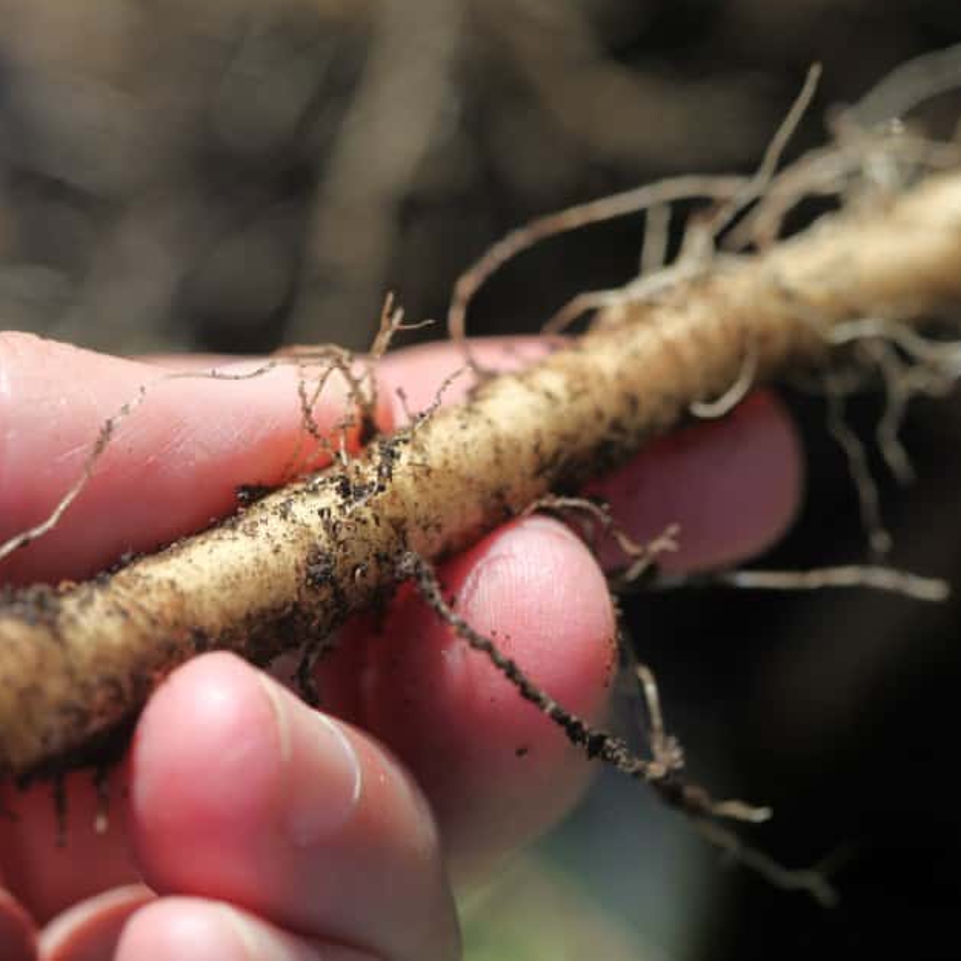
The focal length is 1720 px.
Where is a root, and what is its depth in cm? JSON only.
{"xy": [620, 751], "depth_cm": 12.5}
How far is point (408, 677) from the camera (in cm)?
13.0
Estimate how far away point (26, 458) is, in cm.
12.3
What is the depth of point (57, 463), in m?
0.124
